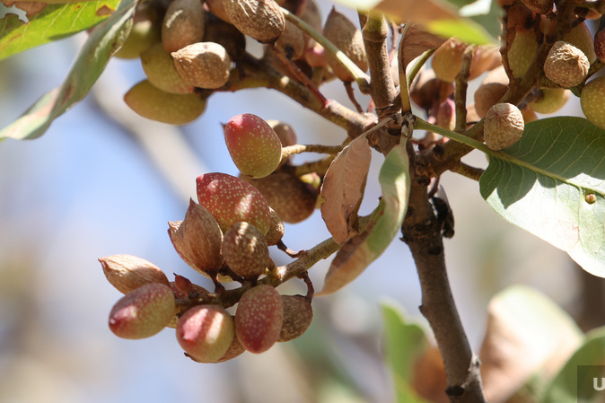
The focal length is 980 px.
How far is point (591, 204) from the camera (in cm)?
22.7
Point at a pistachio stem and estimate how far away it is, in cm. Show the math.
Position in the image: (331, 50)
Endpoints: (280, 7), (369, 85)
Apparent size = sqrt((369 - 280)^2 + (85 - 7)^2) = 118 px
Physical size ≈ 2.9 cm
Distance = focal length * physical size / apparent size = 980 * 2.9 / 118 = 24.1 cm
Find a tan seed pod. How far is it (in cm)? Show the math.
Position in the image: (344, 44)
Endpoints: (333, 7), (352, 80)
Apparent size = sqrt((352 - 333)^2 + (80 - 7)^2) = 75 px
Physical size ≈ 2.0 cm
Distance = focal length * physical size / apparent size = 980 * 2.0 / 75 = 26.1 cm
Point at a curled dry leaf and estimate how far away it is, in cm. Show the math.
Position in the image: (345, 188)
Endpoints: (334, 240), (359, 136)
Apparent size = sqrt((359 - 334)^2 + (240 - 136)^2) = 107 px
Physical size ≈ 2.4 cm
Distance = focal length * physical size / apparent size = 980 * 2.4 / 107 = 22.0 cm
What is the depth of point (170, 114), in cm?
27.4
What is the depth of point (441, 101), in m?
0.28
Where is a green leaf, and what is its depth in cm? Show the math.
Position in the image: (377, 224)
Endpoints: (330, 293), (406, 151)
Apparent size = sqrt((406 - 330)^2 + (293 - 151)^2) = 161 px
Physical size ≈ 3.2 cm
Distance = focal length * physical size / apparent size = 980 * 3.2 / 161 = 19.5 cm
